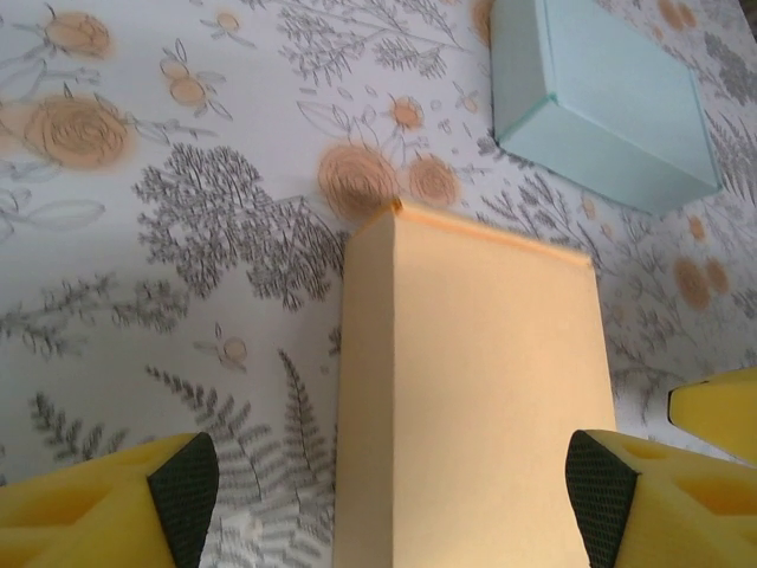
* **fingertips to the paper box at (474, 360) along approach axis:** 60 millimeters
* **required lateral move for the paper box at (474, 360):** Right
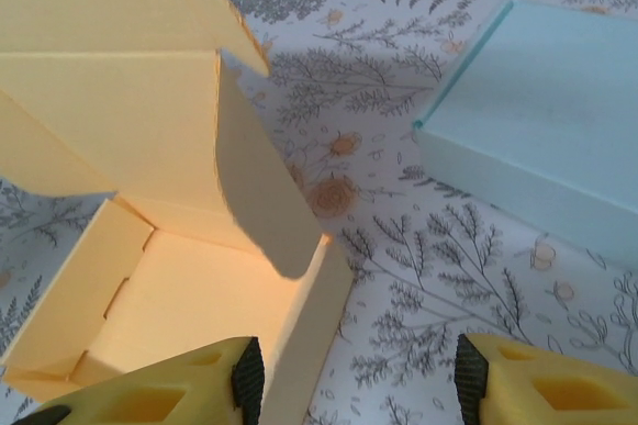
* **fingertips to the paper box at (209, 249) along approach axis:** 154 millimeters
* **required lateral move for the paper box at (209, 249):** Left
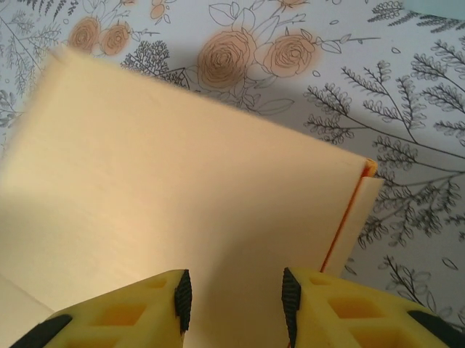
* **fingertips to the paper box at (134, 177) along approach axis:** 51 millimeters
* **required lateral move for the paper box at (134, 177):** Left
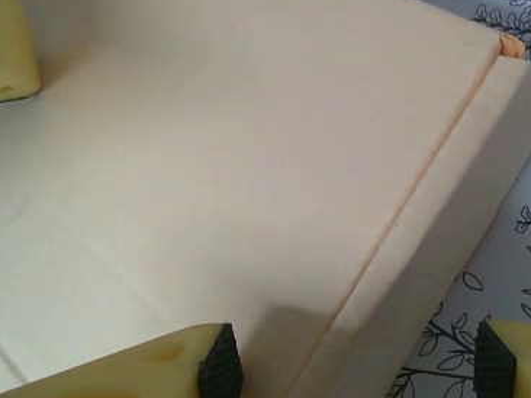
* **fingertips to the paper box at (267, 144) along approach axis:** 31 millimeters
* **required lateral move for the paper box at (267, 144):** Left
